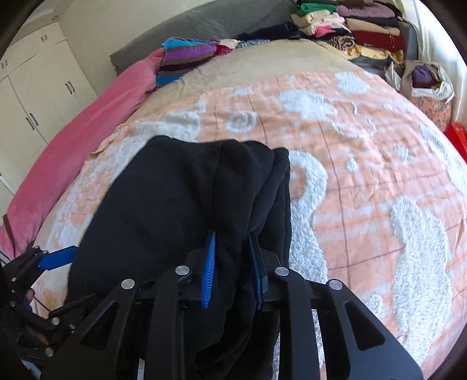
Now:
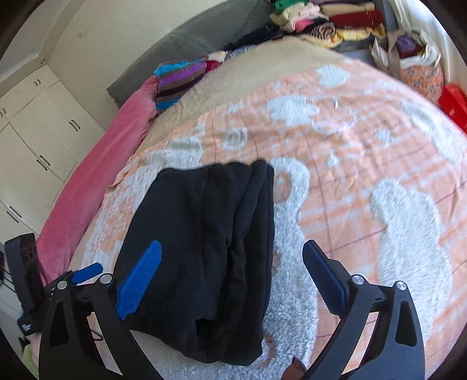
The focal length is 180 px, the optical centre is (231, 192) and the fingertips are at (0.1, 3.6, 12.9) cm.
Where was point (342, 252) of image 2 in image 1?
[360, 269]
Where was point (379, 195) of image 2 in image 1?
[398, 211]
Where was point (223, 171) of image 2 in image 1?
[241, 150]
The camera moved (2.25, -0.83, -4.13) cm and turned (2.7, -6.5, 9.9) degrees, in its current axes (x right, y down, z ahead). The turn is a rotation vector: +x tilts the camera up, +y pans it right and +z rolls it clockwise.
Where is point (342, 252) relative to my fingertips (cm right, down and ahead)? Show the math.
Match in image 1: (360, 269)
Lens distortion: too large to triangulate
Estimated depth ≈ 13.0 cm
Right of the camera ≈ 9.8 cm
Down from the camera ≈ 5.4 cm
Offset = (right, down, depth) − fingertips = (9.8, 5.4, 13.0) − (0.1, 3.6, 12.9) = (9.7, 1.8, 0.1) cm
Between the fingers? no
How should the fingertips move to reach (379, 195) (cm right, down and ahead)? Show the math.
Match in image 1: (398, 211)
Lens distortion: too large to triangulate
Estimated depth ≈ 13.6 cm
Right of the camera ≈ 14.9 cm
Down from the camera ≈ 0.4 cm
Offset = (right, down, depth) − fingertips = (14.9, 0.4, 13.6) − (0.1, 3.6, 12.9) = (14.8, -3.2, 0.7) cm
Between the fingers? no
